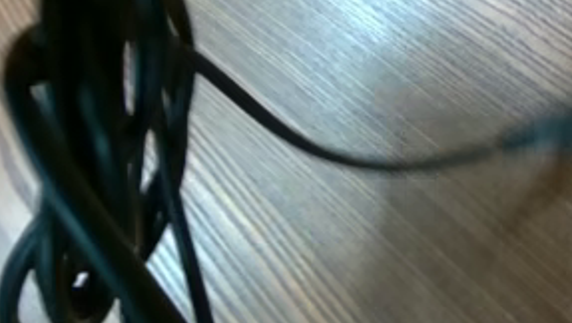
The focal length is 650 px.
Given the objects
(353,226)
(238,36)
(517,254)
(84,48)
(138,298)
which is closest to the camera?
(138,298)

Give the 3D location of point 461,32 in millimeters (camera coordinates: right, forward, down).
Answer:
(77, 292, -57)

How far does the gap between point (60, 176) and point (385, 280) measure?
211mm

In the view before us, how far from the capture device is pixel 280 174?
1.067ft

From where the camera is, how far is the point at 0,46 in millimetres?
444

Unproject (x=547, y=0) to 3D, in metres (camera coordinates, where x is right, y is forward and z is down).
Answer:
(0.109, 0.277, -0.067)

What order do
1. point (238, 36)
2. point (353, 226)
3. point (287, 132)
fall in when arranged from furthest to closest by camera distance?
point (238, 36)
point (287, 132)
point (353, 226)

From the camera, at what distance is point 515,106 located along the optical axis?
27.7 cm

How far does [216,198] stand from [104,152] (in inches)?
8.37

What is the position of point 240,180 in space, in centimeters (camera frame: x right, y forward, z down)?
(-2.4, 33.5, 1.0)

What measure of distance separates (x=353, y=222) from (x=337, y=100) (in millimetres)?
59

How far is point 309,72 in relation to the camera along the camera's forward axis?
1.067 ft

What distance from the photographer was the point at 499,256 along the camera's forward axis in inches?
10.69

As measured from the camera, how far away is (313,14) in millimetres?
329

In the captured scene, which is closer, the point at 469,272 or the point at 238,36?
the point at 469,272

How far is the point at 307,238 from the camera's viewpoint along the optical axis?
312 mm

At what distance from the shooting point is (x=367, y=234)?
0.982ft

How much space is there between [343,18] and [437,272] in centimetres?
12.9

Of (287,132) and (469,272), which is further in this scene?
(287,132)

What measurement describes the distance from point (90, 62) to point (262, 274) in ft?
0.684

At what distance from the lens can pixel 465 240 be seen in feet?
0.915

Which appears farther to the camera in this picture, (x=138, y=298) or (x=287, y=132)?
(x=287, y=132)

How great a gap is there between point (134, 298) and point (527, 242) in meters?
0.210
